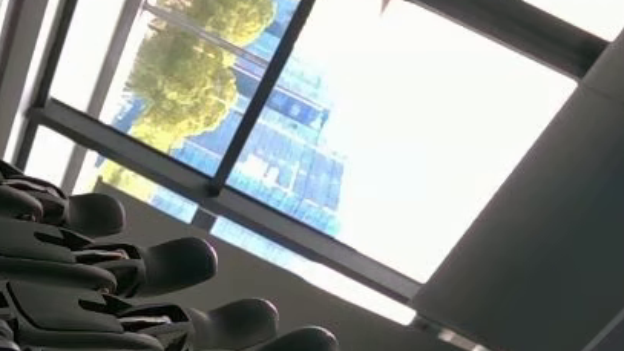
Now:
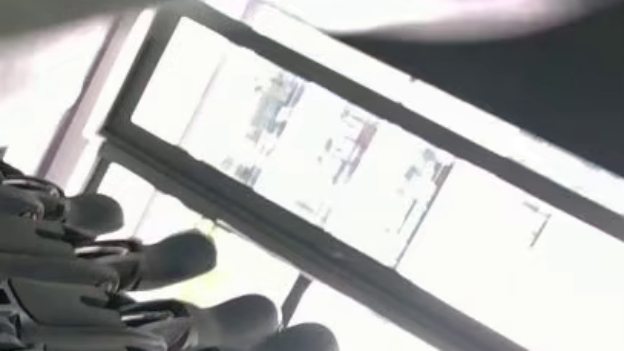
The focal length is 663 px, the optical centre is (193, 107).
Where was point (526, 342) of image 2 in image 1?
[539, 5]
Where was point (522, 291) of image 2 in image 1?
out of view
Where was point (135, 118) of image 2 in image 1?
out of view
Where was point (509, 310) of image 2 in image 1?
out of view
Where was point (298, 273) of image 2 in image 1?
out of view
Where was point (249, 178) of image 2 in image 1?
out of view
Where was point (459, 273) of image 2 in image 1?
out of view
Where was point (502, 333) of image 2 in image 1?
out of view
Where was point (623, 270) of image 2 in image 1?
out of view
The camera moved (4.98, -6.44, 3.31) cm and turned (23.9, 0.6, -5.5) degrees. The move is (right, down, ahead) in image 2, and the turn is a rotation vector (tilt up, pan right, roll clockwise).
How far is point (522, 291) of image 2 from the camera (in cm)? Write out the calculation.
In image 1: out of view, so can't triangulate
Estimated depth ~ 207.2 cm
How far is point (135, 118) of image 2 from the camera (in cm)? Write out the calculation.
In image 1: out of view, so can't triangulate
Estimated depth ~ 246.6 cm
